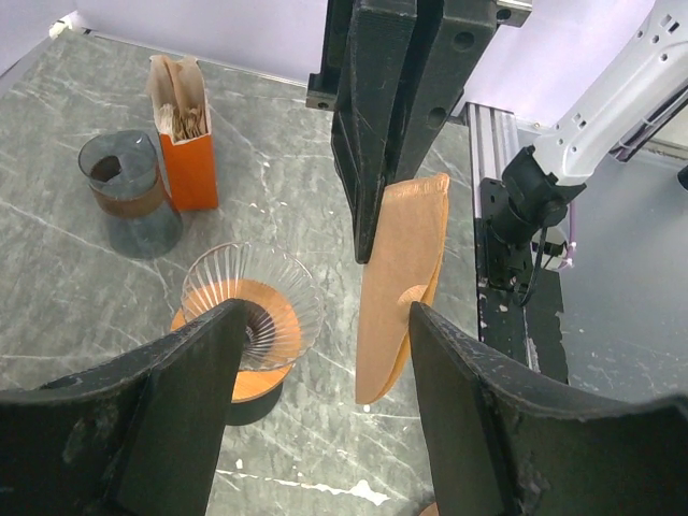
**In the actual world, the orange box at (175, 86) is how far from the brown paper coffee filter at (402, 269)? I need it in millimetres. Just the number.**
422

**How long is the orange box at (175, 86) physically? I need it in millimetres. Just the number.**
177

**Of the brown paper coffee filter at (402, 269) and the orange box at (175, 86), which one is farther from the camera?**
orange box

